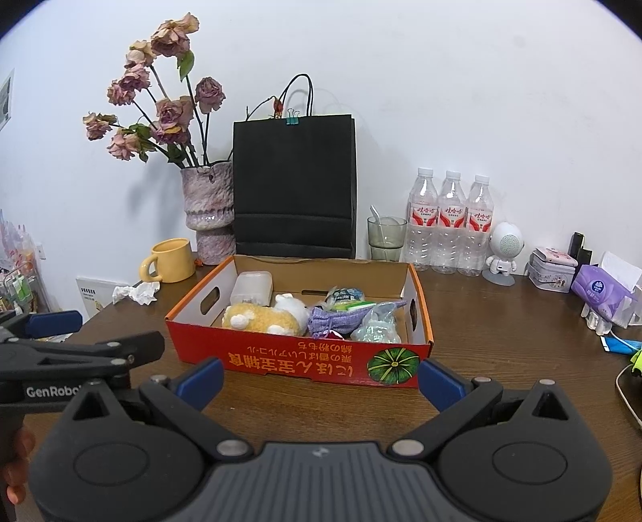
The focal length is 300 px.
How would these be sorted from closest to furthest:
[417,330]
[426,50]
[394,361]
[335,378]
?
[394,361], [335,378], [417,330], [426,50]

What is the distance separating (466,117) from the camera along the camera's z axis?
51.5 cm

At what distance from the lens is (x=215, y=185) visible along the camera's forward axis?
601 millimetres

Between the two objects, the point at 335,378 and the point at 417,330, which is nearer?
the point at 335,378

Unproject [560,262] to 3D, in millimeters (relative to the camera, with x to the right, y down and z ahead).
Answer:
(550, -66, 529)

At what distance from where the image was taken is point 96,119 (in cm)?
45.7

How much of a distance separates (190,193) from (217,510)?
67.9cm

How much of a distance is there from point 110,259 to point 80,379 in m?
1.121

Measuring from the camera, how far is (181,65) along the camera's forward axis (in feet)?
1.169

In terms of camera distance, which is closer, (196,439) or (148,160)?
(196,439)

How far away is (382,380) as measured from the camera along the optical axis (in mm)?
336

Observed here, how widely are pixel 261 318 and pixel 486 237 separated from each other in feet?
1.658

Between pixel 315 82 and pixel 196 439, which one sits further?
pixel 315 82

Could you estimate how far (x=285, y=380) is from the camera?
0.359 m

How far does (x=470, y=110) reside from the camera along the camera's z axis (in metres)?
0.504

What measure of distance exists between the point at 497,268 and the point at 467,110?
36.2cm

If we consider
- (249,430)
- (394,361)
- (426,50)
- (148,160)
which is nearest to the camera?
(249,430)

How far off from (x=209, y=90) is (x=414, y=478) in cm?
61.4

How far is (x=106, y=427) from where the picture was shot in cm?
5.2

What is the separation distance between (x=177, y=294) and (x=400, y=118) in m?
0.602

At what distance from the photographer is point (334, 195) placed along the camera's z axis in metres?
0.551

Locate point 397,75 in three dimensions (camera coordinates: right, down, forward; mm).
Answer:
(160, -463, 506)

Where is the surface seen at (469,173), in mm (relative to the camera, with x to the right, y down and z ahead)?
(326, -261, 571)
